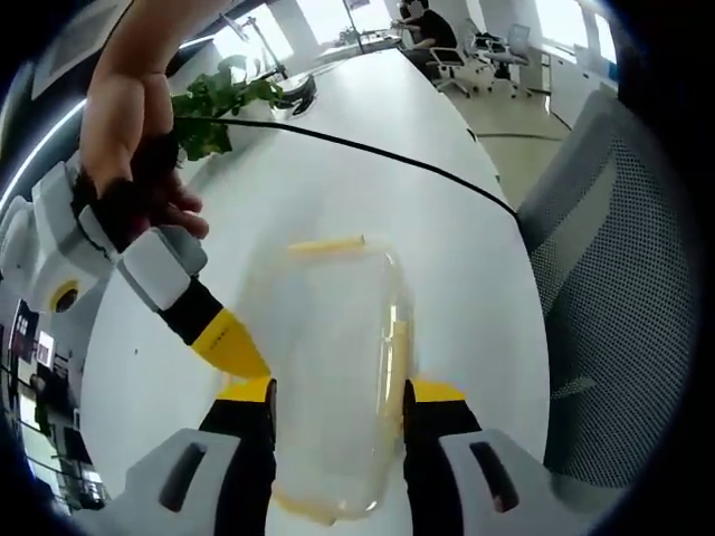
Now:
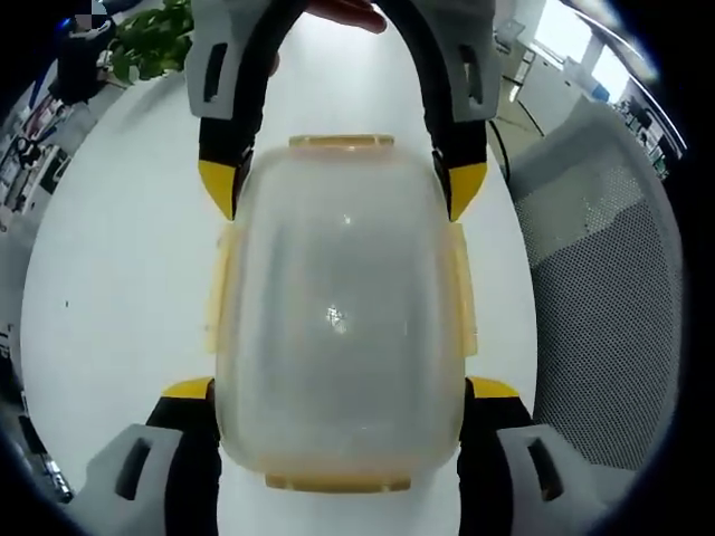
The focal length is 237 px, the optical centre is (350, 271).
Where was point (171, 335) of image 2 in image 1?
[218, 387]
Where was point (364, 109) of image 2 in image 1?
[374, 185]
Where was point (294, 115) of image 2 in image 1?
[314, 201]
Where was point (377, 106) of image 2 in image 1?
[385, 179]
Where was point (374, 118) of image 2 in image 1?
[382, 194]
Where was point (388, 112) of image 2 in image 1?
[395, 183]
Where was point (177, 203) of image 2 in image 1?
[225, 285]
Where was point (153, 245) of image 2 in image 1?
hidden
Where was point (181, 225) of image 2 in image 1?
[228, 304]
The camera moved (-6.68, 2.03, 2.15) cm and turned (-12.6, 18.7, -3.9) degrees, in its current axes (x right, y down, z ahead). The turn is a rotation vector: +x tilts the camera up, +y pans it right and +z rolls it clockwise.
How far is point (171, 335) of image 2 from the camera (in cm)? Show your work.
Match in image 1: (218, 387)
Lens distortion: too large to triangulate
Depth by eye ~ 15.3 cm
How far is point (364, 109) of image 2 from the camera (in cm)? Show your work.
Match in image 1: (374, 185)
Lens distortion: too large to triangulate
Depth by eye ~ 23.3 cm
